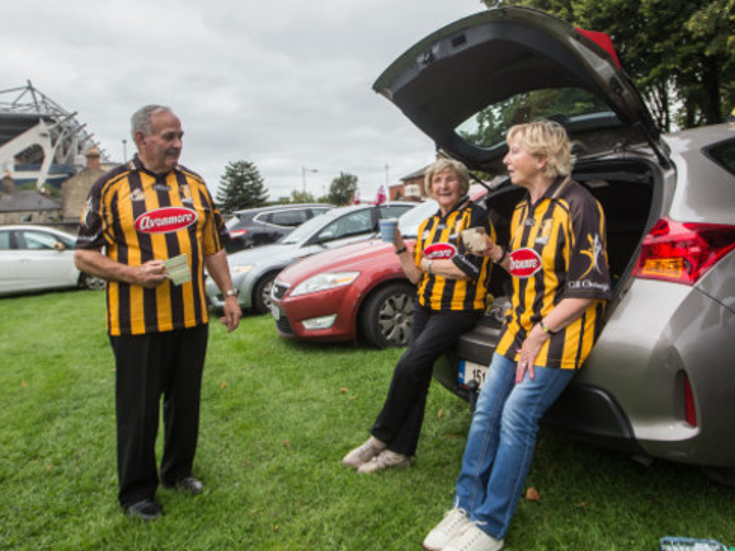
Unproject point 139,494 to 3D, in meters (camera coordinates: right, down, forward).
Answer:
(-1.09, 1.05, 2.61)

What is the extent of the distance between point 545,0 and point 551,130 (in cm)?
1822

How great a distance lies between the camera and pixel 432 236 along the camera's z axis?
286 centimetres

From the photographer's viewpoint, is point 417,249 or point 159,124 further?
point 417,249

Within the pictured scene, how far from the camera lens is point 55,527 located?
256 cm

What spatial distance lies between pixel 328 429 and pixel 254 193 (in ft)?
222

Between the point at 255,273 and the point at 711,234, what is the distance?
602 centimetres

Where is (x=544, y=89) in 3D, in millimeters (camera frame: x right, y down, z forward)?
(855, -896, 2619)

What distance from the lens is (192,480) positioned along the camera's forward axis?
279 centimetres

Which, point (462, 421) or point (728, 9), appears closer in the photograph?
point (462, 421)

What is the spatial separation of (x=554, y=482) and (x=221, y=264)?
1.99 metres

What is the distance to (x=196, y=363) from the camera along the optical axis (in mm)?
2747

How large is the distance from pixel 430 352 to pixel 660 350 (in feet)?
3.67

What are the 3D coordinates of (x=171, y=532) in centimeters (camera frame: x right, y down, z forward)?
(-87, 114, 243)

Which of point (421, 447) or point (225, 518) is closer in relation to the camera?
point (225, 518)

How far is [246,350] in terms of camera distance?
5605 millimetres

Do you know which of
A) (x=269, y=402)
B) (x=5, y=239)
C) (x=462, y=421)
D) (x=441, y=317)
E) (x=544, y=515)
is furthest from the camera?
(x=5, y=239)

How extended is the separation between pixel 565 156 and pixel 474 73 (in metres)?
0.69

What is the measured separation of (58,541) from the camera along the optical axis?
7.95 feet

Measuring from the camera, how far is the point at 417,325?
114 inches

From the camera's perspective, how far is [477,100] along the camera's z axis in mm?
2792

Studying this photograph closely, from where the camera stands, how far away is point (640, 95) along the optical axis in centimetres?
210

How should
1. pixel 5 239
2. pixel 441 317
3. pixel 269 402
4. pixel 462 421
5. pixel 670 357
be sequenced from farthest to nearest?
pixel 5 239
pixel 269 402
pixel 462 421
pixel 441 317
pixel 670 357
